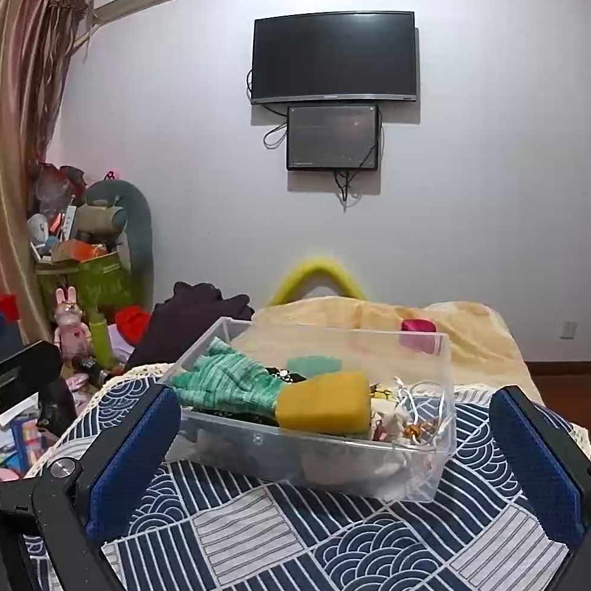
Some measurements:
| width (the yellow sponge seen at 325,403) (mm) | 42 |
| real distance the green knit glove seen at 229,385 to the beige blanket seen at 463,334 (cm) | 68.4 |
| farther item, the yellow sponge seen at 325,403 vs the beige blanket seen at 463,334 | beige blanket |
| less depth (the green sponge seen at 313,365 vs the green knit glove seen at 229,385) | green knit glove |
